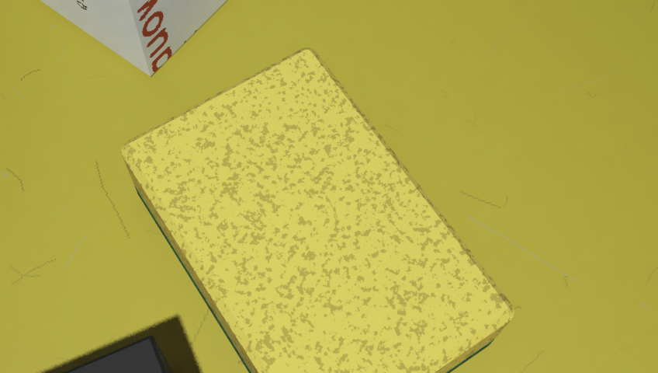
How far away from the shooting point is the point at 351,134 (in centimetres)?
21.9

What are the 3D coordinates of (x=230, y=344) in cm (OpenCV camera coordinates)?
(-2.6, 4.2, 22.2)

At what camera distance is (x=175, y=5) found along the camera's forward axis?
24.4 centimetres

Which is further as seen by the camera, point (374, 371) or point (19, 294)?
point (19, 294)

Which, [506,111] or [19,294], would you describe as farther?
[506,111]

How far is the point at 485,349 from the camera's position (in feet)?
0.734

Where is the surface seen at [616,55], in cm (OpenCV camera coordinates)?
(9.3, -4.2, 26.6)

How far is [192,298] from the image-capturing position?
0.744ft

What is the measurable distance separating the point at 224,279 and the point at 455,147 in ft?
0.287

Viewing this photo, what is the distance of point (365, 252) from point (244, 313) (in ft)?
0.110

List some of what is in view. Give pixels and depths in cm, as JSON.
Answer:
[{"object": "sponge", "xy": [312, 231], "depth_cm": 20.7}]

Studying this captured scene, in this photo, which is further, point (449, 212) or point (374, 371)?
point (449, 212)

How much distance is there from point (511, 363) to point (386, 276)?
48 mm

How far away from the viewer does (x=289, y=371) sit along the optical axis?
0.192 metres

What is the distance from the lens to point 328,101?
22.3 cm

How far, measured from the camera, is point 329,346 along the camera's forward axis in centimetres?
19.4

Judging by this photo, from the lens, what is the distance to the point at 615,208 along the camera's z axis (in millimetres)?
243

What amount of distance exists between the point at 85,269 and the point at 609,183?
15.4 centimetres
